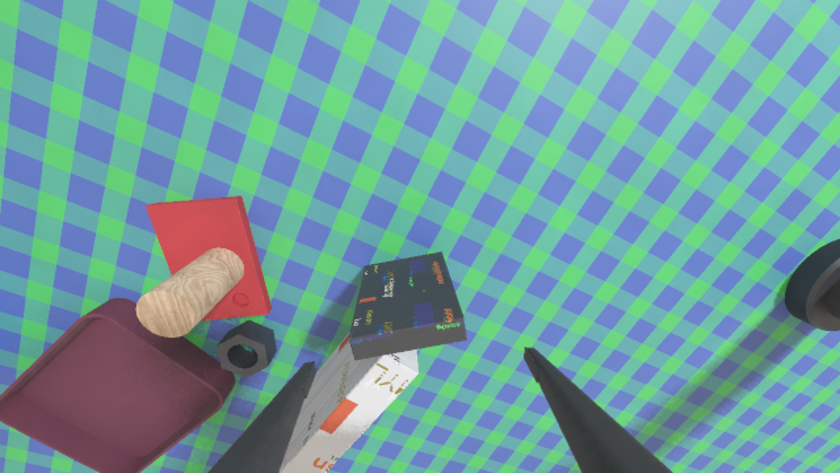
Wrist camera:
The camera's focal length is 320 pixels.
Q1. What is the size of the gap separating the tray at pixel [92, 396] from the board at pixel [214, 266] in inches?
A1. 1.0

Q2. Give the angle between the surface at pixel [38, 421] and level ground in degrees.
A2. 90

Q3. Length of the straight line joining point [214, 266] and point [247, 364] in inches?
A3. 4.1

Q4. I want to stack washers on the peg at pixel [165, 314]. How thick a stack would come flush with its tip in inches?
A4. 2.6

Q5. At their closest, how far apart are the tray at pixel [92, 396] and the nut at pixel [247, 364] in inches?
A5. 0.7

